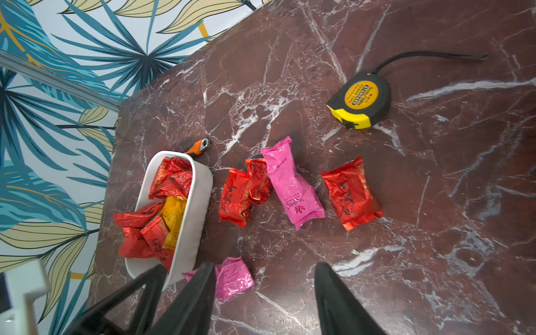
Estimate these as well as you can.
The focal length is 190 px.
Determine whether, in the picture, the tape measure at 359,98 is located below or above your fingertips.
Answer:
above
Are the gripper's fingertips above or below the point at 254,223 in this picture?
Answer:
below
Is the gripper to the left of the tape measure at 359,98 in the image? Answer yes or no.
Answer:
yes
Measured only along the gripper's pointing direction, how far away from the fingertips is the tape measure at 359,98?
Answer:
20.7 cm
